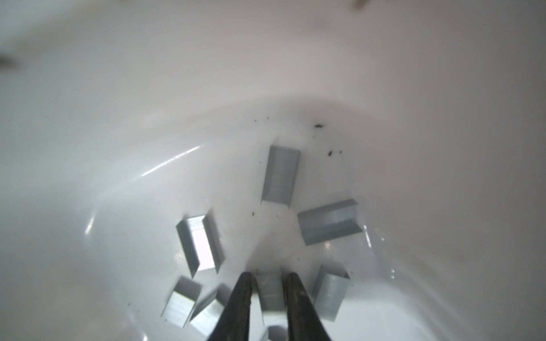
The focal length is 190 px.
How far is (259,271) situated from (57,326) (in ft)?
0.273

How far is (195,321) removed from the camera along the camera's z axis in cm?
9.8

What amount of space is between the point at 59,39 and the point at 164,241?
0.089m

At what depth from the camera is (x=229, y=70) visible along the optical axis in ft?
0.245

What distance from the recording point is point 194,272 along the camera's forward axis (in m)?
0.094

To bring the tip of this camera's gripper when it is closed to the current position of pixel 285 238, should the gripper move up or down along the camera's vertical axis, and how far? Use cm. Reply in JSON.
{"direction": "up", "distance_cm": 2.1}

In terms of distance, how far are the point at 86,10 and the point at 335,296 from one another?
154mm

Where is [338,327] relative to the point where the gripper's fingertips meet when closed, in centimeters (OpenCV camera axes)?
(3.8, 2.4, 0.4)

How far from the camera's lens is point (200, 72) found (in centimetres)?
7.5

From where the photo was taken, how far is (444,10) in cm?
6.9

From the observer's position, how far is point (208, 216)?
0.290ft

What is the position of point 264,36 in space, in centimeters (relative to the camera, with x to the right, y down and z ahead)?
(-0.1, -4.7, 7.1)

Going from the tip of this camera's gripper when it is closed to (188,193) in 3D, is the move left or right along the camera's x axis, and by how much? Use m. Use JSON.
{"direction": "left", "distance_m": 0.033}

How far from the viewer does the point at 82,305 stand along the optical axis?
3.37 inches

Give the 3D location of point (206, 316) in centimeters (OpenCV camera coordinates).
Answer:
(-3.0, 6.9, 9.7)

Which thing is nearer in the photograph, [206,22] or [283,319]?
[206,22]

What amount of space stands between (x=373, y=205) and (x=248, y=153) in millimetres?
57

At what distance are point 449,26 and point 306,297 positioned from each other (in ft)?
0.355

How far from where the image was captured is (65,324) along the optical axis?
80 millimetres

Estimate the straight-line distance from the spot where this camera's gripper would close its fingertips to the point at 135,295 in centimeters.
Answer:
6.8

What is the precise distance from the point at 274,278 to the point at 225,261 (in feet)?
0.081

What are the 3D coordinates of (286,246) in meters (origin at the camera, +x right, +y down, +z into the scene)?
(0.010, 0.033, 0.090)

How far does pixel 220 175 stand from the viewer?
0.275ft
